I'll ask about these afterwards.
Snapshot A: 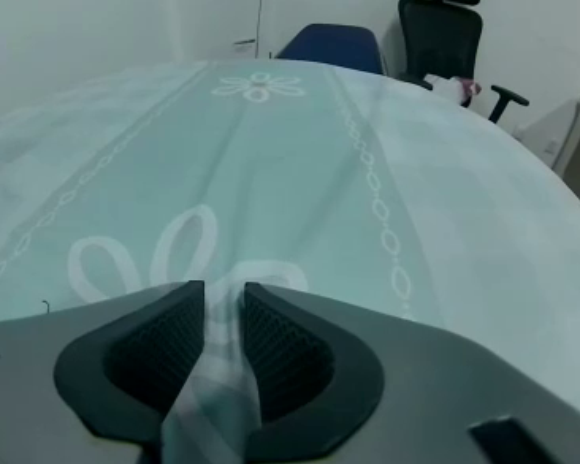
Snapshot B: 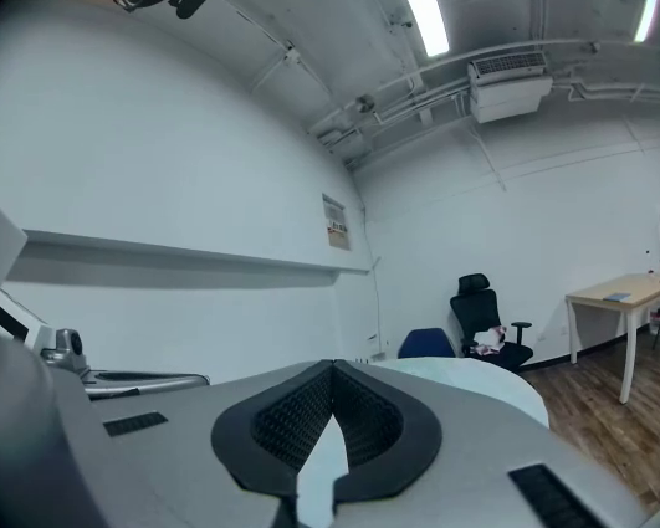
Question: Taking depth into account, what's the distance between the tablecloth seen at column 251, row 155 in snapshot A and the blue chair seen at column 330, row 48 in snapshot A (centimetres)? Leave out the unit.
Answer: 76.8

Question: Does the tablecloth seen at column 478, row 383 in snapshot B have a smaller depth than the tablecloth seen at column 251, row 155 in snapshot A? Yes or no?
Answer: No

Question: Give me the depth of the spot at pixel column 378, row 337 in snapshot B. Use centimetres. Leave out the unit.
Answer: 209.5

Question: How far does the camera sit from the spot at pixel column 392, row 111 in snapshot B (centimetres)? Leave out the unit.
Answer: 166.7

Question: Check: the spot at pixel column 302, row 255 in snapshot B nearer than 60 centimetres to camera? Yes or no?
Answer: No

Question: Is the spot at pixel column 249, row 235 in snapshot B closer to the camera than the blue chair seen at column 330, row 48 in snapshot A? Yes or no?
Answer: No

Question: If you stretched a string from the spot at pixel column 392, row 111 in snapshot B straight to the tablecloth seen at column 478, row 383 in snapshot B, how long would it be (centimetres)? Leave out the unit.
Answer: 240.9

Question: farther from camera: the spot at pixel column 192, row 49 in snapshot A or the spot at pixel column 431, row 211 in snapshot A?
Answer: spot at pixel column 192, row 49 in snapshot A

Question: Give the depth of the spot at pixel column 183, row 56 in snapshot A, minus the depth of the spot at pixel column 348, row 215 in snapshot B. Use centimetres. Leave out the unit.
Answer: -117.6

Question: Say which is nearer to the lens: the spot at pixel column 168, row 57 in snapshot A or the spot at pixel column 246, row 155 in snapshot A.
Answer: spot at pixel column 246, row 155 in snapshot A

